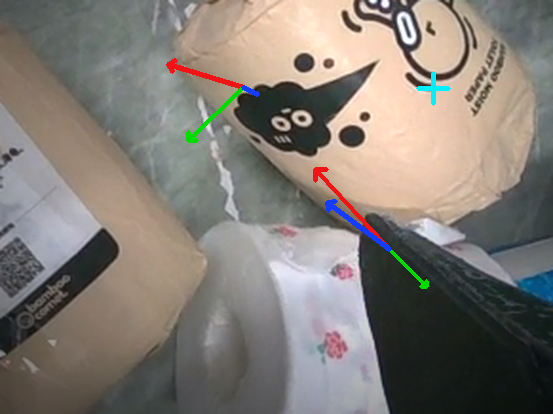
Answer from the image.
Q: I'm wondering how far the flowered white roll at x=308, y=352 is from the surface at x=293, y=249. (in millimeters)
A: Best guess: 42 mm.
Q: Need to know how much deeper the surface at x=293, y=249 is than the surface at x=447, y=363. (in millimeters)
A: The gap is 174 mm.
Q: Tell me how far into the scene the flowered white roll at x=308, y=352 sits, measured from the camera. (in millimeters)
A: 266 mm from the camera.
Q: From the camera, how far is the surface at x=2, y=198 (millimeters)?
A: Its depth is about 225 mm.
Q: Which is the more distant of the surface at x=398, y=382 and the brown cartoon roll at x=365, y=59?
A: That's the brown cartoon roll at x=365, y=59.
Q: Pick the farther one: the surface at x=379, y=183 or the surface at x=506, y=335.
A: The more distant is the surface at x=379, y=183.
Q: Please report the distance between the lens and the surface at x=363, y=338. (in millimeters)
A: Depth: 278 mm.
